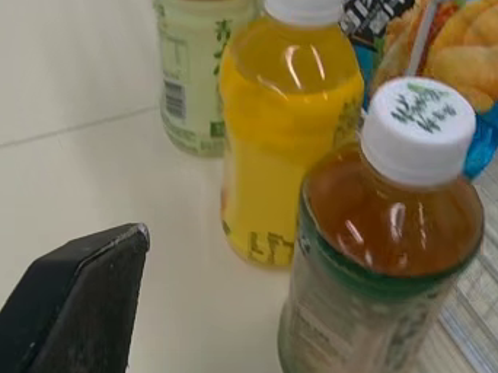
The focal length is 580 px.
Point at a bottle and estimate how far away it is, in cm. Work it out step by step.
Position in the image: (389, 232)
Endpoints: (300, 200), (451, 286)
Span in pixels = √((451 - 300)² + (286 - 200)²) = 174 px
Physical span ≈ 5.6 cm
Distance = focal length · physical span / span in pixels = 580 · 5.6 / 174 = 18.7 cm
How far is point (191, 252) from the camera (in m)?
0.305
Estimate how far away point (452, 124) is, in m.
0.162
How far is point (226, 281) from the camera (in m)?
0.295
